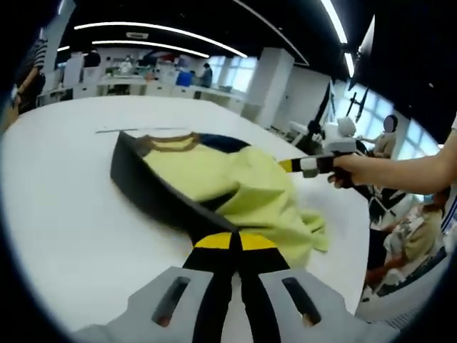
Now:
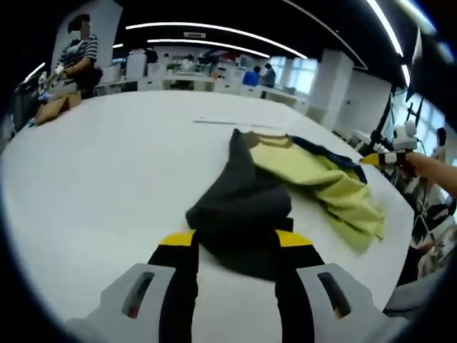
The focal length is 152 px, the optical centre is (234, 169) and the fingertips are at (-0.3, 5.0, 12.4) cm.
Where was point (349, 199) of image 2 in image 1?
[257, 216]
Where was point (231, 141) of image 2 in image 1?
[115, 151]
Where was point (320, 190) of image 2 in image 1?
[217, 207]
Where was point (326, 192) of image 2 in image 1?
[223, 210]
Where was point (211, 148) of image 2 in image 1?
[102, 160]
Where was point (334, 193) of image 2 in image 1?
[233, 210]
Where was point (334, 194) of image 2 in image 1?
[234, 211]
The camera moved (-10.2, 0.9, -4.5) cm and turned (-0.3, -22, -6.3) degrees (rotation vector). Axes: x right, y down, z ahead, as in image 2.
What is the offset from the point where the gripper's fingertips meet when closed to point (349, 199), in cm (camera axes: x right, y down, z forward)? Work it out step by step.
In image 1: (257, 216)
Lens distortion: too large to triangulate
Estimated depth ≈ 18.1 cm
Right of the camera ≈ 17.7 cm
Down from the camera ≈ 4.6 cm
Offset = (right, down, depth) - fingertips = (17.7, 4.6, 18.1) - (-0.3, 5.0, 12.4) = (18.0, -0.4, 5.7) cm
Would closing now pinch that exact spot? no
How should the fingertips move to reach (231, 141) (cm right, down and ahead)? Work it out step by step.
In image 1: (115, 151)
Lens distortion: too large to triangulate
Estimated depth ≈ 31.2 cm
Right of the camera = (x - centre x) · depth / focal length = (231 - 234) · 31.2 / 152 = -0.6 cm
Down from the camera = (y - centre y) · depth / focal length = (141 - 169) · 31.2 / 152 = -5.7 cm
Offset = (right, down, depth) - fingertips = (-0.6, -5.7, 31.2) - (-0.3, 5.0, 12.4) = (-0.3, -10.7, 18.8) cm
Would closing now pinch that exact spot? no
